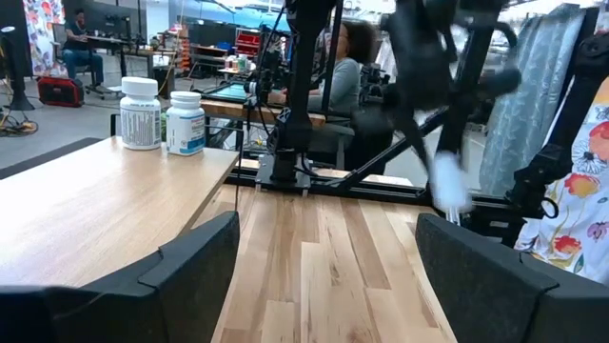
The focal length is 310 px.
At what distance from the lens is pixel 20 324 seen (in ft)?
0.113

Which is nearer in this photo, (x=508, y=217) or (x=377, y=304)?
(x=377, y=304)

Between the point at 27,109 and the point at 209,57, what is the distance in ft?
7.807

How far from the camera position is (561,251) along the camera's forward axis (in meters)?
2.401

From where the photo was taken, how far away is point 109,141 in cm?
43.6

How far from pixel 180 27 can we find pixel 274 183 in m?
4.812

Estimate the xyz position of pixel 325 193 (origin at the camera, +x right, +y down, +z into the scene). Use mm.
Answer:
(46, 46, 739)

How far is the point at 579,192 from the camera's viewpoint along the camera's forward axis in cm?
233.0

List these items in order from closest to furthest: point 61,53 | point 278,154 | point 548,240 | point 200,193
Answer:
point 200,193, point 278,154, point 548,240, point 61,53

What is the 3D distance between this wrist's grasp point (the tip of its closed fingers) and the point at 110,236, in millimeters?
220

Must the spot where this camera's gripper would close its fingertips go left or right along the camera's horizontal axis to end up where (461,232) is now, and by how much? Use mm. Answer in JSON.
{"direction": "right", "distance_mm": 34}

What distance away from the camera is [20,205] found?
26.7cm

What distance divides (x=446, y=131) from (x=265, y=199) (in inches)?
16.82

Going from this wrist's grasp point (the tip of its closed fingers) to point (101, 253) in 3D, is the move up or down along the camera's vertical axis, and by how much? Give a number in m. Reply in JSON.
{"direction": "down", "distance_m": 0.040}

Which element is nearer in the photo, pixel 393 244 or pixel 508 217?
pixel 393 244

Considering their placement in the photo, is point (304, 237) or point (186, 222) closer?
point (186, 222)

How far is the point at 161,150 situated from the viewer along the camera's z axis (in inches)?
17.00

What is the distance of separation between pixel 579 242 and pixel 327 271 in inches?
108.76

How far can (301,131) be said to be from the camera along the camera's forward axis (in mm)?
674

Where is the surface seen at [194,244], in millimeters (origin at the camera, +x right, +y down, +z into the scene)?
(-28, 18, 78)

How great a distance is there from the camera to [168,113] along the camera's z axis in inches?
16.10

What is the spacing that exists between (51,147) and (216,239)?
3.744 m

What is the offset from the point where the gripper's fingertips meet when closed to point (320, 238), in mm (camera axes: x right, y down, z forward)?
(14, 97, 448)

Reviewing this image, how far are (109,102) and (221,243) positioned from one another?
18.496 feet

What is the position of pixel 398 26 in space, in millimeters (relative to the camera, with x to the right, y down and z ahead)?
(121, -197, 406)

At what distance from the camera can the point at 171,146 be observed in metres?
0.423

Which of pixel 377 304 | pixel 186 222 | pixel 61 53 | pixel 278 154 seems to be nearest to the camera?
pixel 186 222
